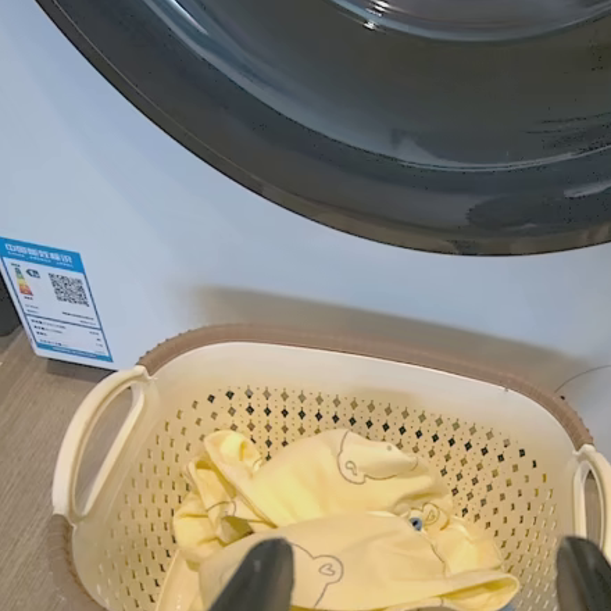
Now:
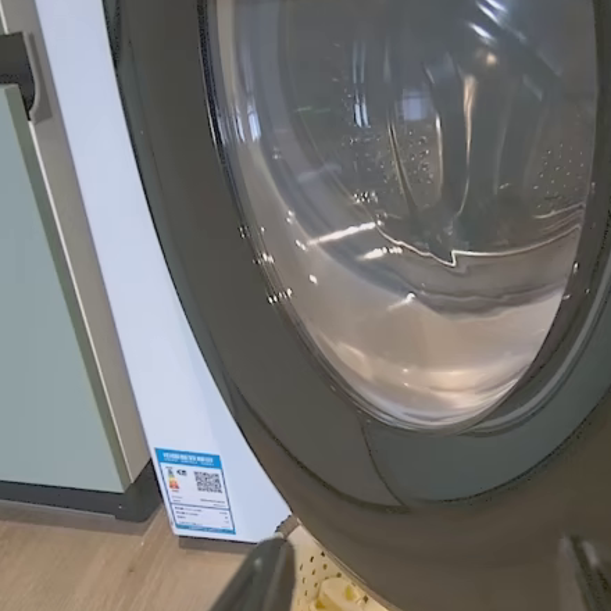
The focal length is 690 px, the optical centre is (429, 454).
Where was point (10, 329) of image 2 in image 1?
out of view
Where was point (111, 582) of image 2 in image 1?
out of view
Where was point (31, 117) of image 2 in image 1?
out of view
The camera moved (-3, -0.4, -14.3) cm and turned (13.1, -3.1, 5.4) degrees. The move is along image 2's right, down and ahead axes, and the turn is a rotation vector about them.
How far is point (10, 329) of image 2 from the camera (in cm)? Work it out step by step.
Same point in image 1: out of view, so can't triangulate
Depth ≈ 59.5 cm
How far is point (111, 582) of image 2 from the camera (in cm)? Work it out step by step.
Same point in image 1: out of view, so can't triangulate
Depth ≈ 72.8 cm
